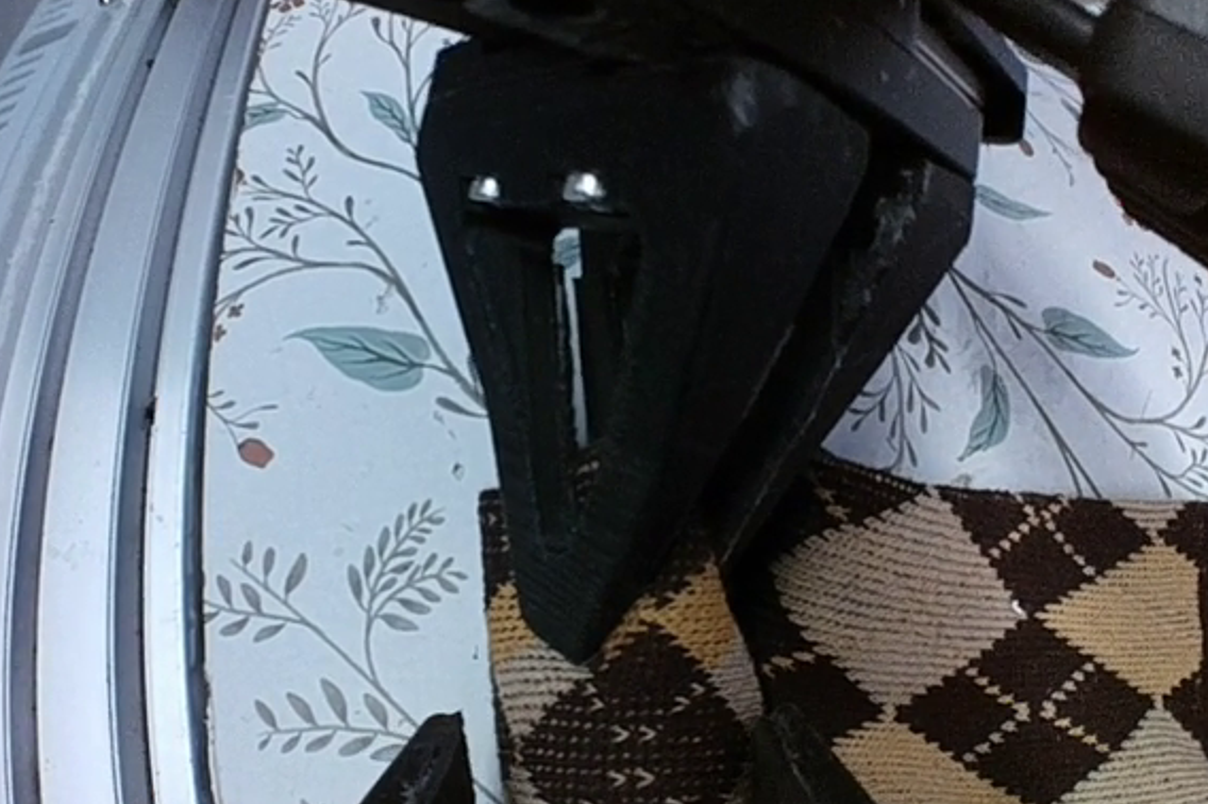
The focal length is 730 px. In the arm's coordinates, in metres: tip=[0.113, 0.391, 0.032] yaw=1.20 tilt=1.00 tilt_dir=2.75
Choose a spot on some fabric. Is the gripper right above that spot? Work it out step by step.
Fabric: at (1034, 673)
Spot straight below the gripper: (610, 741)
Error right in the image ≈ 0.077 m
Error up in the image ≈ 0.003 m
Image right, in the arm's axes = (cos(yaw), sin(yaw)) = (cos(1.20), sin(1.20)) = (0.362, 0.932)
Image up, in the arm's axes = (-sin(yaw), cos(yaw)) = (-0.932, 0.362)
Move = error right × image right + error up × image up = 0.077 × (0.362, 0.932) + 0.003 × (-0.932, 0.362) = (0.025, 0.073) m
Goal = tip + move = (0.113, 0.391) + (0.025, 0.073) = (0.138, 0.464) m
Length of the move = √(0.025² + 0.073²) = 0.077 m
Lined up (within 0.02 m)? 0.077 ≥ 0.02, so no
